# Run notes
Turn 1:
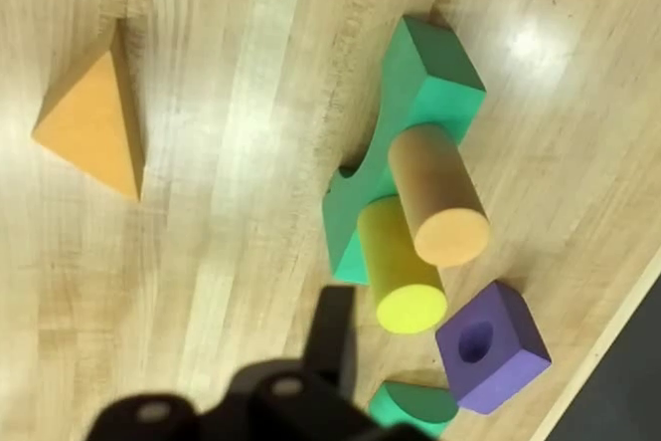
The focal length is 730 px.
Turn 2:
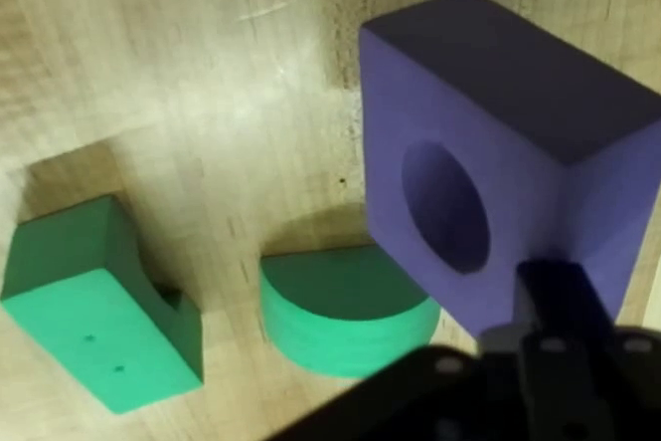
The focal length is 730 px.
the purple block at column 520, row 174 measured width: 8.6cm.
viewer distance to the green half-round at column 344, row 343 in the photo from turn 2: 28.4cm.
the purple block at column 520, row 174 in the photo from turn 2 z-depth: 15.8cm.
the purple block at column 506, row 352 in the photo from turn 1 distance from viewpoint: 55.9cm.
